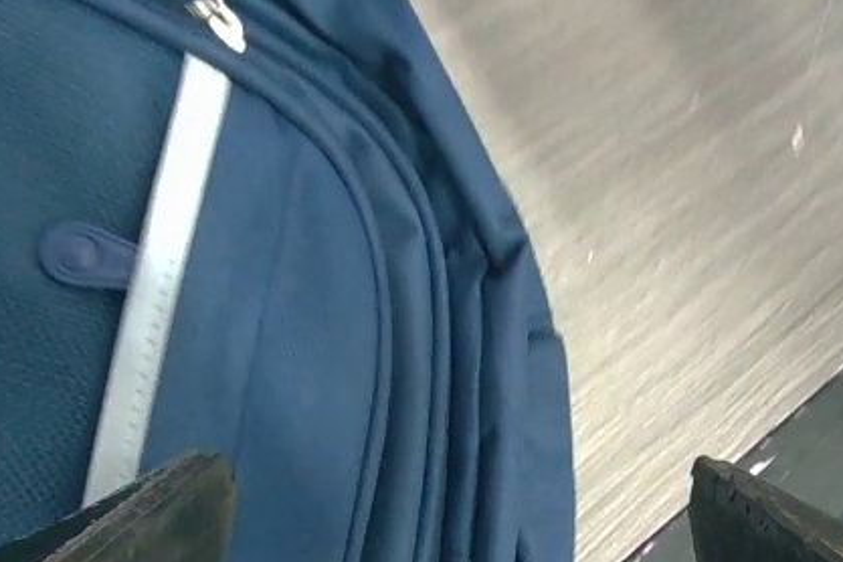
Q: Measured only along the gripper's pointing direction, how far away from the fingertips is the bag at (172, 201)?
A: 0.061 metres.
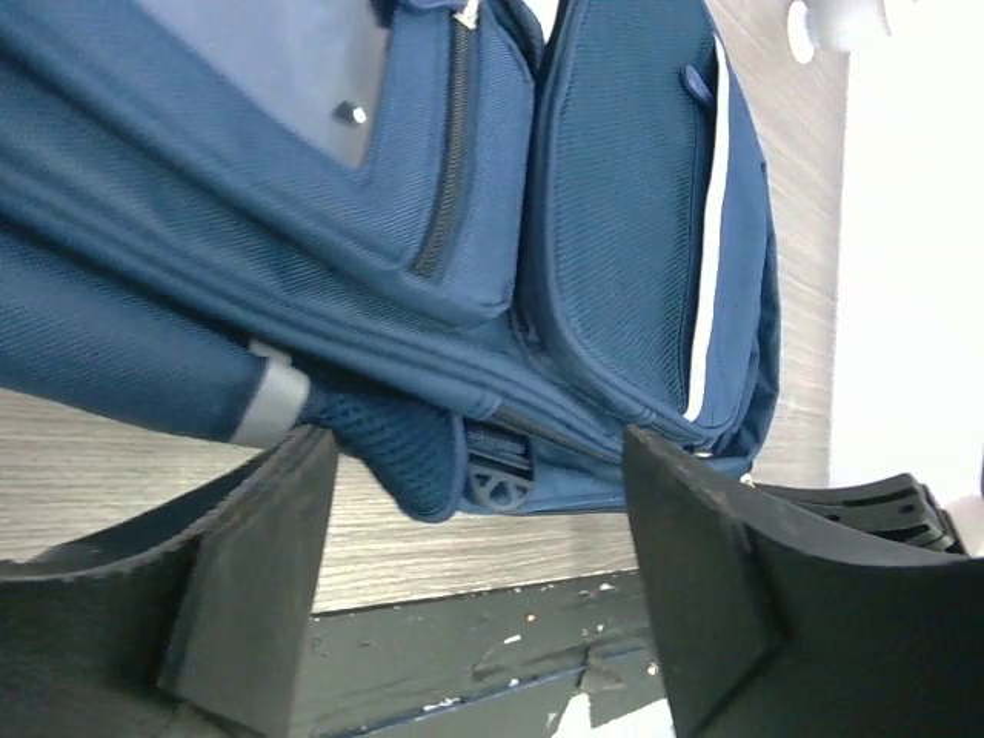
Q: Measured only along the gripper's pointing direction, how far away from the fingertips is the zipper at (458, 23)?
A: 0.138 metres.
